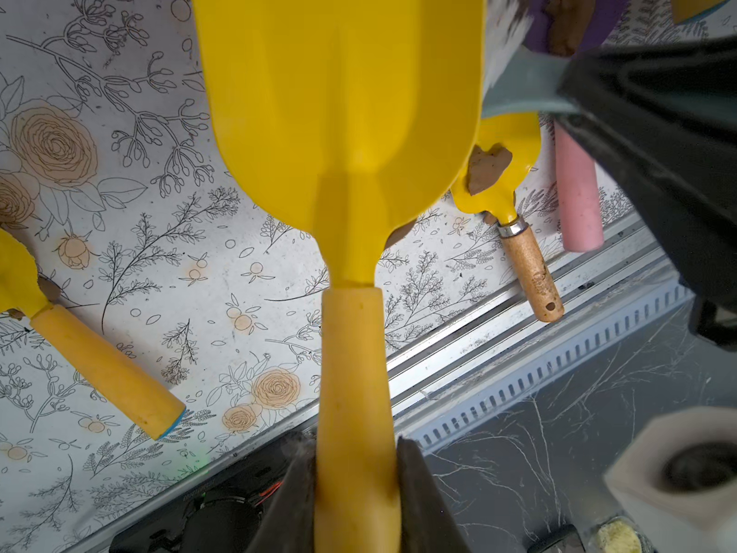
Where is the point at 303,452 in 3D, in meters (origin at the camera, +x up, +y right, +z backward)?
(-0.046, -0.018, -0.086)

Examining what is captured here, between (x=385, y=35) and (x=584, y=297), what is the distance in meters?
0.32

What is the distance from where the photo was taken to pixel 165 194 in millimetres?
183

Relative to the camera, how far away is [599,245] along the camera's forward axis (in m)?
0.24

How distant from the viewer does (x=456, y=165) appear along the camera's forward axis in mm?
80

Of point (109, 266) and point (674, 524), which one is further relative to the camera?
point (109, 266)

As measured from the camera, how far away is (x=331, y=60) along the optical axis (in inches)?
3.15

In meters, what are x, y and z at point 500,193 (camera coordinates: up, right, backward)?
(0.056, 0.095, -0.231)

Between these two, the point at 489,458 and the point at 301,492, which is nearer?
the point at 301,492

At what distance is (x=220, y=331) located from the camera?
22.5 cm

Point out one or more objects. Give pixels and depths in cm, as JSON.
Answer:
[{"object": "yellow trowel", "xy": [336, 120], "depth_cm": 8.4}]

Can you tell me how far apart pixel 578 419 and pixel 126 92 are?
0.50 meters

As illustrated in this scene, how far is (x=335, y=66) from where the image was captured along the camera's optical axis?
0.264ft

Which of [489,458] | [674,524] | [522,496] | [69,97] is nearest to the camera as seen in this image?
[674,524]

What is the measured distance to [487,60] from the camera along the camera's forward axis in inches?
3.55

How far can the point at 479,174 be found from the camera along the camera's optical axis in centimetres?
21.9

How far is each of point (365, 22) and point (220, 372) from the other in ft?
0.78
